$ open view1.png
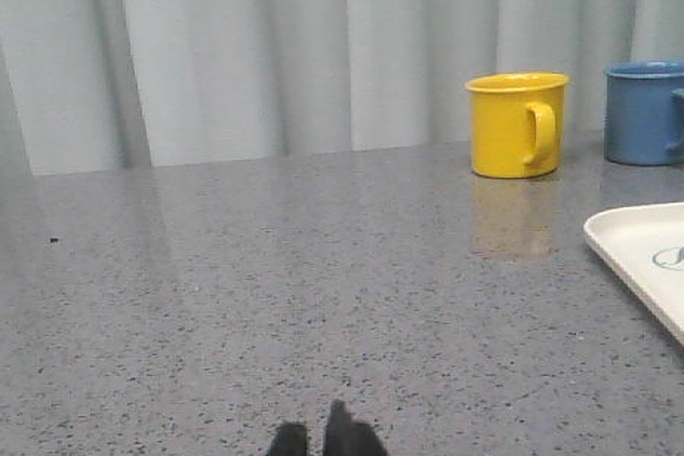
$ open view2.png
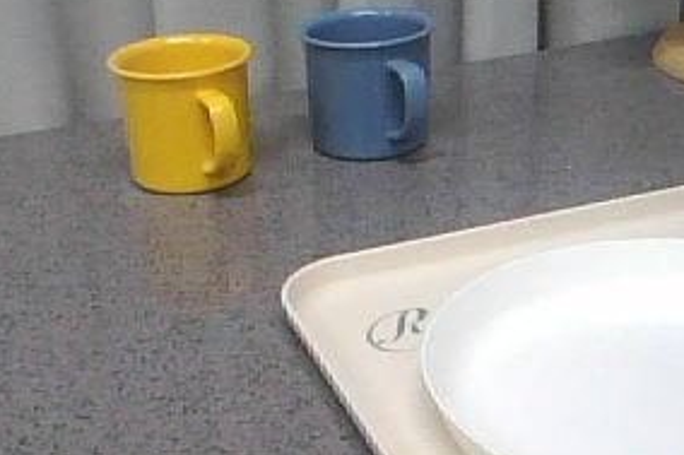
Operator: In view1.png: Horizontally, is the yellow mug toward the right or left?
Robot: Right.
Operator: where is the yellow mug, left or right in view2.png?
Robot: Left.
